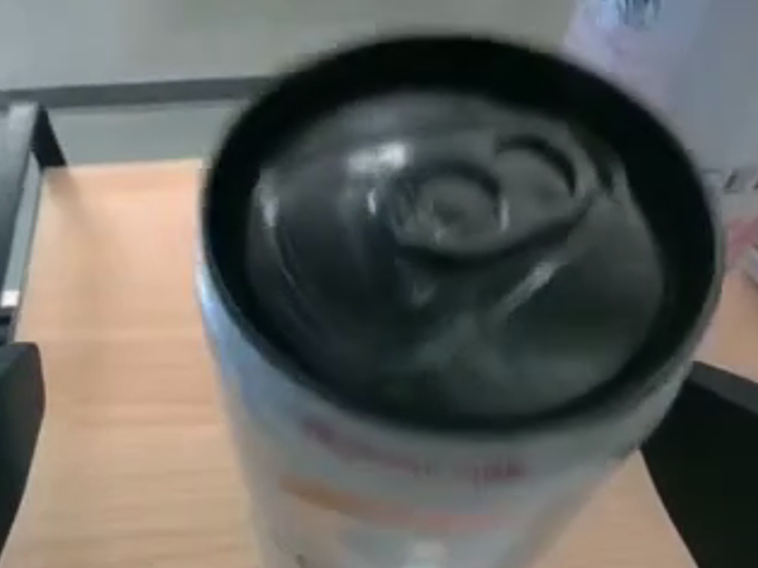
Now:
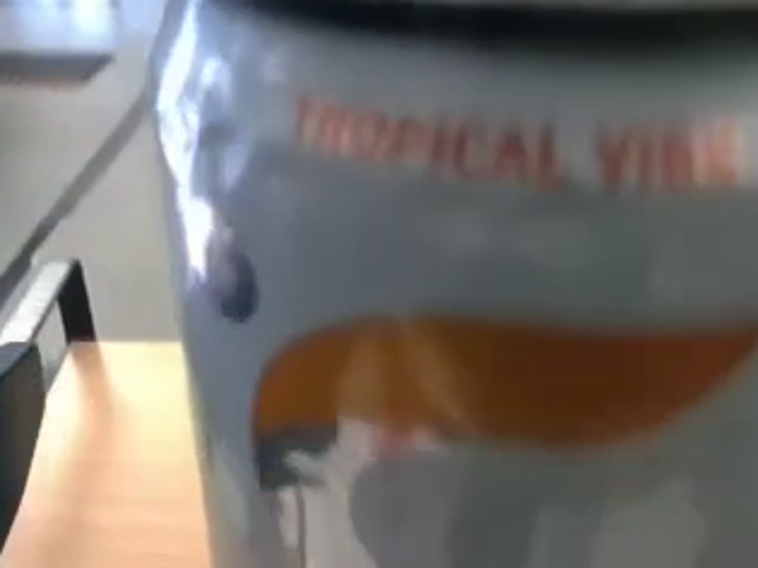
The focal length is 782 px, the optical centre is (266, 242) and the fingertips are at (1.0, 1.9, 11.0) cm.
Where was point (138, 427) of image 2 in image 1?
[137, 252]
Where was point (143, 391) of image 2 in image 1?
[136, 219]
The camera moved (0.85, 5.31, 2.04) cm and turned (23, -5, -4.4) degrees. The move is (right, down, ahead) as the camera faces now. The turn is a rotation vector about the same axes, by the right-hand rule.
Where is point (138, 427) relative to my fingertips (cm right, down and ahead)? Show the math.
Same point in image 1: (137, 252)
Lens distortion: small
With the camera's turn undone = (137, 252) rotated by (-23, 5, 4.4) degrees = (186, 575)
Shift in y = 575 - 427 = 148 px
Pixels from centre = 575 - 242 = 333 px
Depth = (focal length × move down - pixels from centre × move ahead) / shift = (782 × 5.31 - 333 × 2.04) / 148 = (4152.42 - 679.32) / 148 = 3473.1 / 148 = 23.5 cm
Right of the camera = (x - centre x) × depth / focal length = (138 - 266) × 23.5 / 782 = -3.8 cm
Down from the camera = (y - centre y) × depth / focal length = (427 - 242) × 23.5 / 782 = 5.6 cm
From the fingertips = (right, down, depth) - fingertips = (-3.8, 5.6, 23.5) - (1.0, 1.9, 11.0) = (-4.8, 3.7, 12.5) cm
If I closed now, would that point be between the fingertips? no
